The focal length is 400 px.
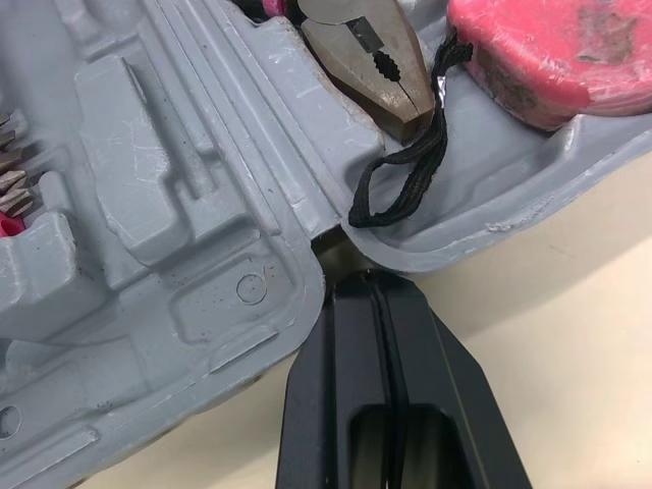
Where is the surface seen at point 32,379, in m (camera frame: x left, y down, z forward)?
(0.081, 0.037, 0.108)

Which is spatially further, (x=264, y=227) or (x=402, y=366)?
(x=264, y=227)

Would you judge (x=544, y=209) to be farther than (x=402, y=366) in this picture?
Yes

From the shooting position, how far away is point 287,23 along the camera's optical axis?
113 millimetres

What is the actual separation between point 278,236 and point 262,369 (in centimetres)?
3.0

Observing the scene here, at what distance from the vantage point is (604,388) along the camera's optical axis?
0.374 feet

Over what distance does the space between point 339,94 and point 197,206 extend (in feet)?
0.16

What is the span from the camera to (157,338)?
0.10 metres

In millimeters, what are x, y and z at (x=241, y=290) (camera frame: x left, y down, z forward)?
(22, 12, 102)

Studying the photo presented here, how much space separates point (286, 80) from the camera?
0.11 metres

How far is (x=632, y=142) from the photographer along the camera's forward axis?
0.08 metres

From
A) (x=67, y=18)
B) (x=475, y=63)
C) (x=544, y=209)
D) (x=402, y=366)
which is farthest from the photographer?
(x=67, y=18)

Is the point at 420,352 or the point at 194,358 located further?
the point at 194,358

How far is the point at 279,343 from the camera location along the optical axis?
8.7 cm

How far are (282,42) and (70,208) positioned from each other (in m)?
0.08

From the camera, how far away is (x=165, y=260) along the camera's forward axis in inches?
4.08

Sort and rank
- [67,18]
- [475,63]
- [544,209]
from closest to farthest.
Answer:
[544,209], [475,63], [67,18]

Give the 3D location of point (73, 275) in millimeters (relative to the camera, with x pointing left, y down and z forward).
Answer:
(65, 8, 100)

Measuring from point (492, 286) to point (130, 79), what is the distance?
0.414 feet

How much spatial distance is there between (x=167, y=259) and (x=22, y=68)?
0.362 feet

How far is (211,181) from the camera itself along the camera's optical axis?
10.7 centimetres

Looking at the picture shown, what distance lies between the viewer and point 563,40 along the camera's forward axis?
0.09m

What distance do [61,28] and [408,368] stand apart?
6.98 inches
